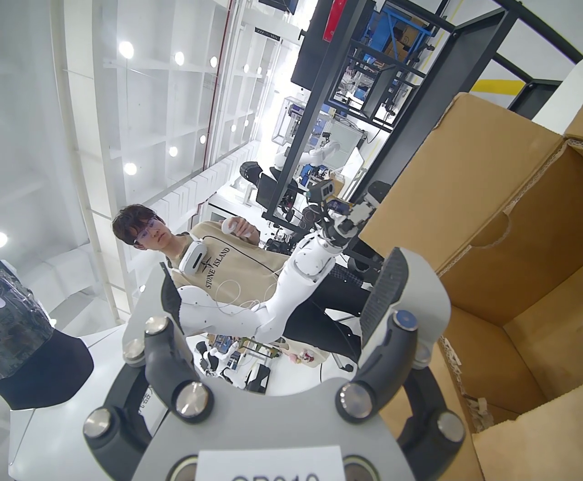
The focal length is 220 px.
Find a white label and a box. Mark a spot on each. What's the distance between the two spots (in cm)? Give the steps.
White label: pixel (302, 463), depth: about 4.7 cm
Box: pixel (488, 199), depth: about 24.8 cm
Difference in the image plane: about 25.4 cm
Depth difference = 24.8 - 4.7 = 20.1 cm
Distance = sqrt(difference in the image plane^2 + depth difference^2) = sqrt(25.4^2 + 20.1^2) = 32.4 cm
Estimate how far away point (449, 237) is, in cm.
28.6
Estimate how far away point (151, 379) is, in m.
0.064
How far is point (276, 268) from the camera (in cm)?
94.7
